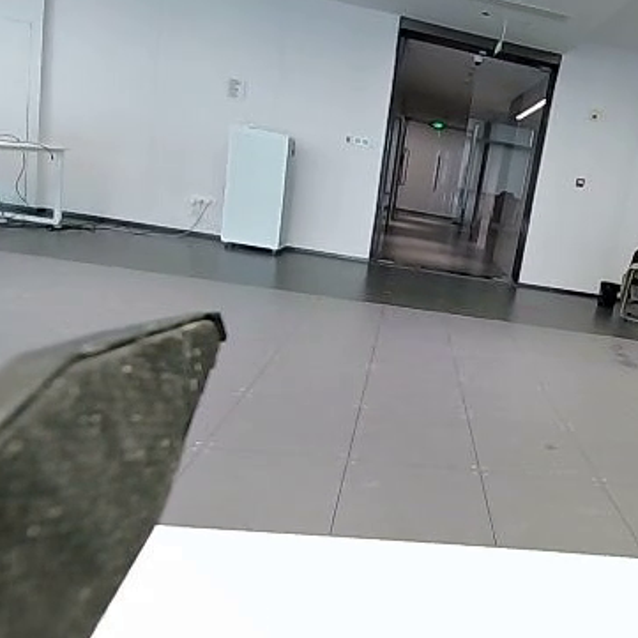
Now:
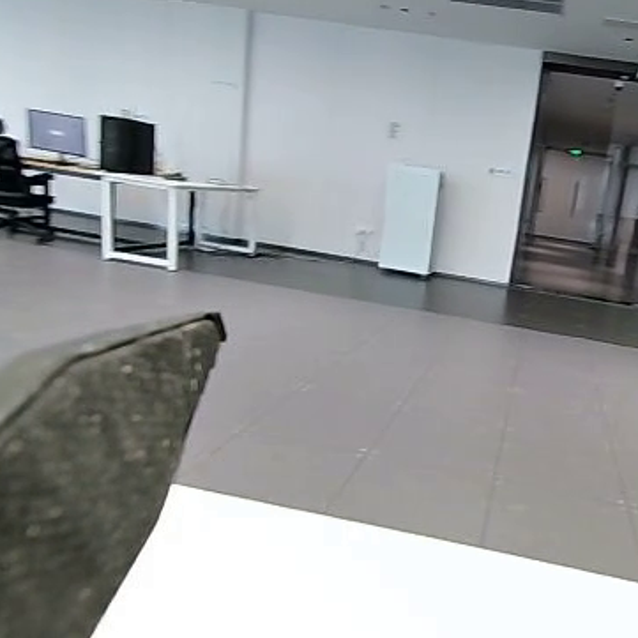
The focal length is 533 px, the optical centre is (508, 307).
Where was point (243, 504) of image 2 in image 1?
hidden
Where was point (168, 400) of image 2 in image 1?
on the gripper
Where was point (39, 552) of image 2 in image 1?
on the gripper
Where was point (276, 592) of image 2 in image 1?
hidden
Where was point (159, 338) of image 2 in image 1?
on the gripper
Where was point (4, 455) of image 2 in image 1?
on the gripper
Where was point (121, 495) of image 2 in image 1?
on the gripper
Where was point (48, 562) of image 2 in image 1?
on the gripper
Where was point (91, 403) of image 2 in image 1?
on the gripper
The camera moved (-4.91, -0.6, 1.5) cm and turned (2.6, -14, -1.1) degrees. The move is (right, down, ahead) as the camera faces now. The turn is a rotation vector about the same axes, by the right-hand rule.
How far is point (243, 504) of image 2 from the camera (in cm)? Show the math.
Match in image 1: hidden, so can't triangulate
Depth by eye: about 46.7 cm
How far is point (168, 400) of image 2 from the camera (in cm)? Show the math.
Match in image 1: it moves with the camera, so can't triangulate
Depth by eye: about 7.9 cm
